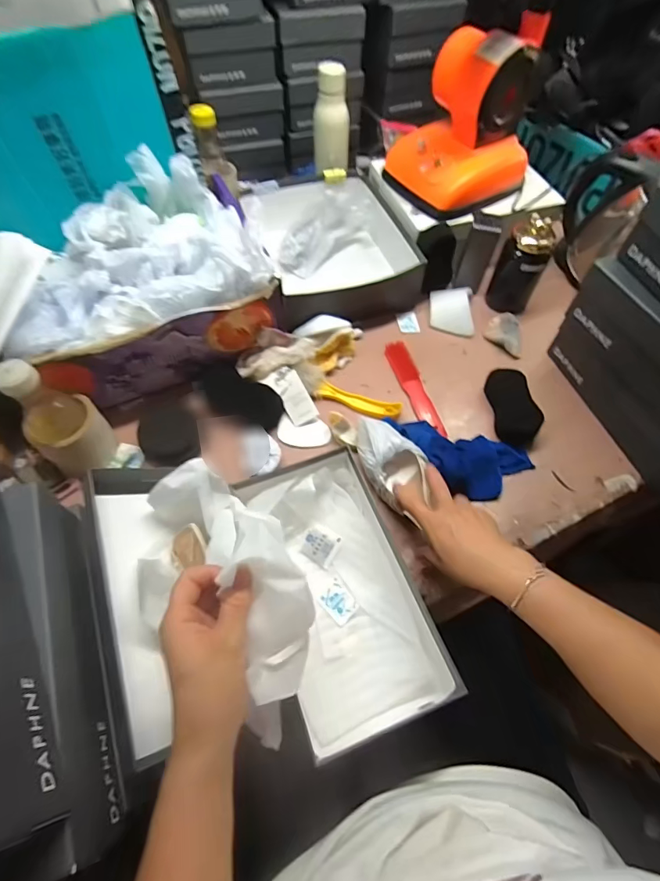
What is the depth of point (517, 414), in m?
0.649
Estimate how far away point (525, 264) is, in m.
0.709
